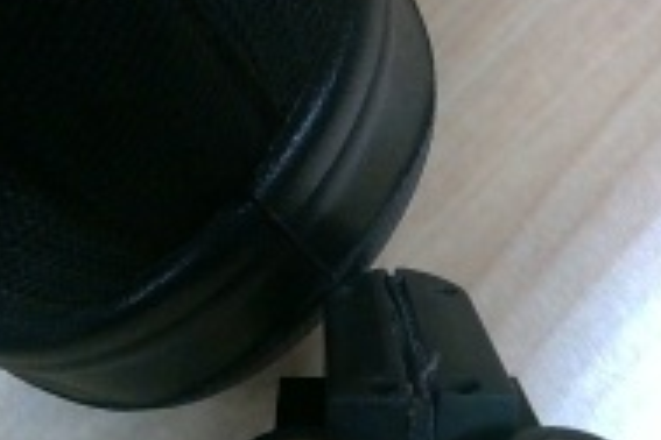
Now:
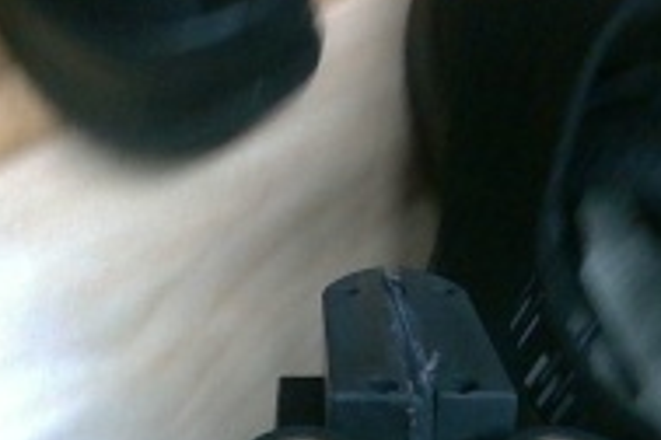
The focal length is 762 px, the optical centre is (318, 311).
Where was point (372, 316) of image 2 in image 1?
on the gripper
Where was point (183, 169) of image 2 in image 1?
hidden
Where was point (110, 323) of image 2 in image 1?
out of view
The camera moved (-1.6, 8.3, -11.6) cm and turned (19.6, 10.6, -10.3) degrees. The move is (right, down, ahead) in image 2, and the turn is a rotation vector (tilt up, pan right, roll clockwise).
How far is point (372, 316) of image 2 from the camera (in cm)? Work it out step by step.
In image 1: it moves with the camera, so can't triangulate
Estimated depth ≈ 9.8 cm
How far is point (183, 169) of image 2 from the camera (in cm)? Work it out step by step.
In image 1: hidden, so can't triangulate
Estimated depth ≈ 23.6 cm
